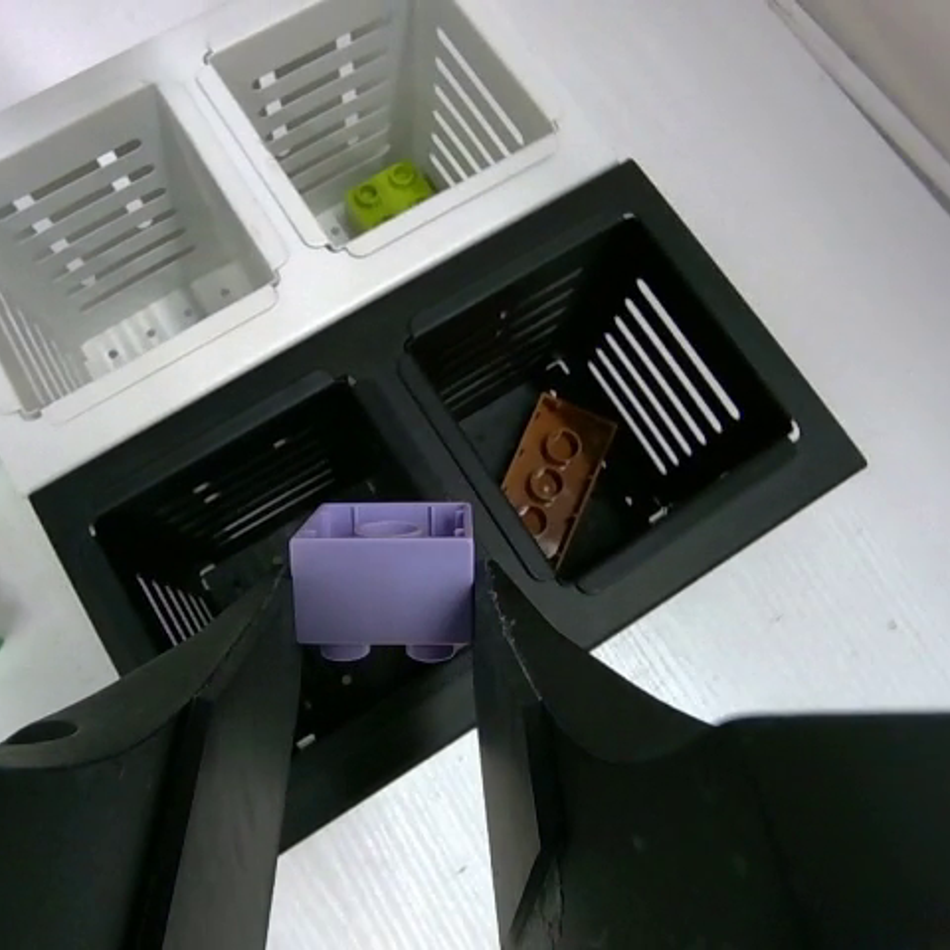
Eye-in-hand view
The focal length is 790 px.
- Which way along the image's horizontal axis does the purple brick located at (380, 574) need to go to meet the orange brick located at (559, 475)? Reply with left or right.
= right
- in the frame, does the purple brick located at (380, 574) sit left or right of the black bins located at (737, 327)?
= left
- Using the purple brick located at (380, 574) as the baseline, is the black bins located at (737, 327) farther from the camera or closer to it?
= farther
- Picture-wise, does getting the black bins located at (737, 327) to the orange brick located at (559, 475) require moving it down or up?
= down
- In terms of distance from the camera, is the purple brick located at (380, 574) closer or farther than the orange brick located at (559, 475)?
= closer
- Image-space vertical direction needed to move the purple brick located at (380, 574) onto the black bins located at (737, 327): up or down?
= up
